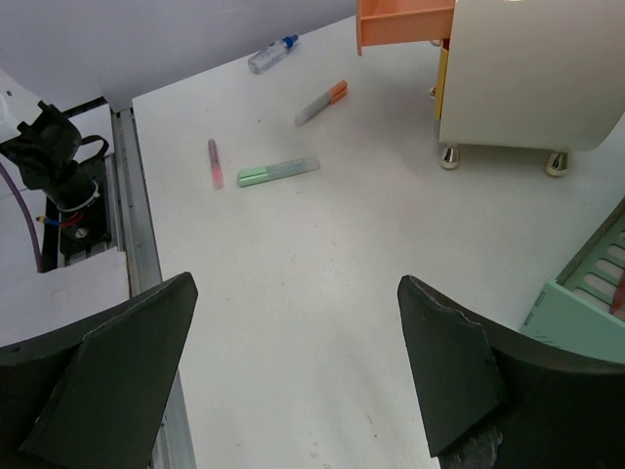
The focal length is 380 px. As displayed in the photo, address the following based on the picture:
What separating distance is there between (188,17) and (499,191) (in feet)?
2.224

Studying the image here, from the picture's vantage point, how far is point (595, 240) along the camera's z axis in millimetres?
383

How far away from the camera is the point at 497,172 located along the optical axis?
48.6 centimetres

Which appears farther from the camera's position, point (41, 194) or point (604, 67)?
point (41, 194)

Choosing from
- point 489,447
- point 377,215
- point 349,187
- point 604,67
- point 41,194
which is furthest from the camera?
point 41,194

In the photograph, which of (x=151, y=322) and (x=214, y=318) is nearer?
(x=151, y=322)

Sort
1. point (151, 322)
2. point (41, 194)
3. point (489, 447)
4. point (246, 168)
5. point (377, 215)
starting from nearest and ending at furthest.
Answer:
point (489, 447) < point (151, 322) < point (377, 215) < point (246, 168) < point (41, 194)

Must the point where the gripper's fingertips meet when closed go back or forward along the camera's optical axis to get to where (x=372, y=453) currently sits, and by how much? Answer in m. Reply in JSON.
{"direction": "forward", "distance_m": 0.167}

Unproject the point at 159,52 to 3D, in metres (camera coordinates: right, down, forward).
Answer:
(-0.316, -0.387, 0.781)

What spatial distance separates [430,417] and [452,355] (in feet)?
0.098

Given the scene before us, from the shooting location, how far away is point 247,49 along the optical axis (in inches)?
33.10

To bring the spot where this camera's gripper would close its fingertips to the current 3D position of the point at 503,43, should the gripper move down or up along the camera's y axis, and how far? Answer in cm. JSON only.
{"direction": "up", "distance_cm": 19.4}

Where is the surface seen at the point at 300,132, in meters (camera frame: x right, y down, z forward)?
(-0.020, -0.172, 0.612)

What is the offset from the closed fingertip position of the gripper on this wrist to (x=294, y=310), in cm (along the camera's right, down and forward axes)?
(-1.4, 5.9, 26.5)

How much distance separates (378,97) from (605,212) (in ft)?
1.204

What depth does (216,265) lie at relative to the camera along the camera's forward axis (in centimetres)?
47.2

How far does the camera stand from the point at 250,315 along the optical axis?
42.0 cm

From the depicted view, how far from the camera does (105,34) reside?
72.3 cm

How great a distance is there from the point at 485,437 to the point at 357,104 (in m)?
0.616

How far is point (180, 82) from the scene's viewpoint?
795mm

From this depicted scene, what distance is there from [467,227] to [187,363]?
0.345 metres

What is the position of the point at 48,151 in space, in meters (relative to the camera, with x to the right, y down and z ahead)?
(-0.340, -0.113, 0.486)

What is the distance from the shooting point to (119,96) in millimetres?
808

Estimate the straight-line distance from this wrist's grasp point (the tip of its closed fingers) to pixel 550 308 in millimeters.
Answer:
254

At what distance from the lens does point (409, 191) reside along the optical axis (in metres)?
0.491

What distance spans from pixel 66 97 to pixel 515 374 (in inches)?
36.96
